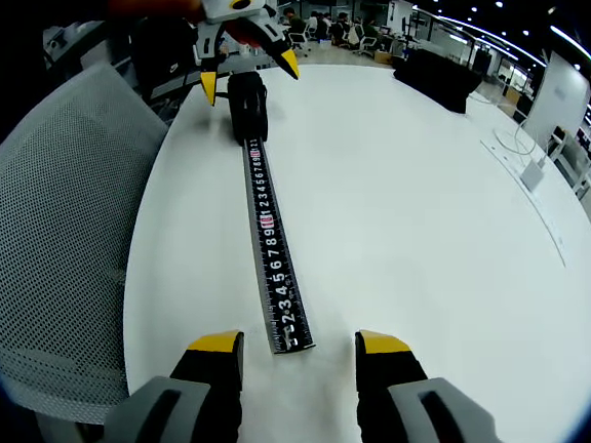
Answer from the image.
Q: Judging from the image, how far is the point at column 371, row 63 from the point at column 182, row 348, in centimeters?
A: 502.1 centimeters
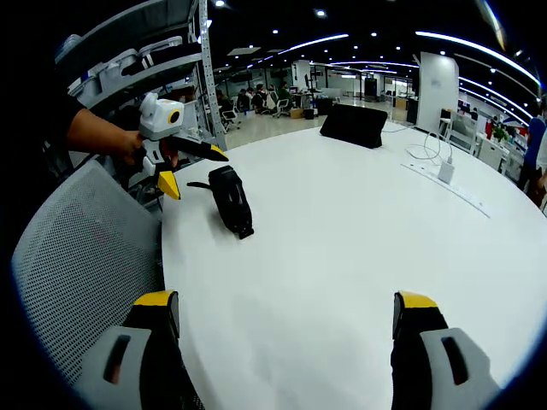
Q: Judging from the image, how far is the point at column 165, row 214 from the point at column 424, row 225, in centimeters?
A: 50.3 centimeters
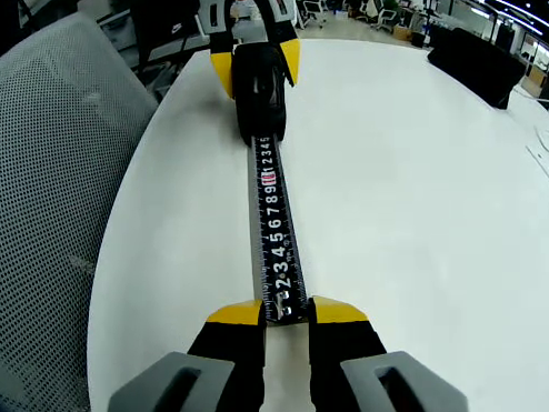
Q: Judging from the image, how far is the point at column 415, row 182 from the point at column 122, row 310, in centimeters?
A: 25.1 centimeters
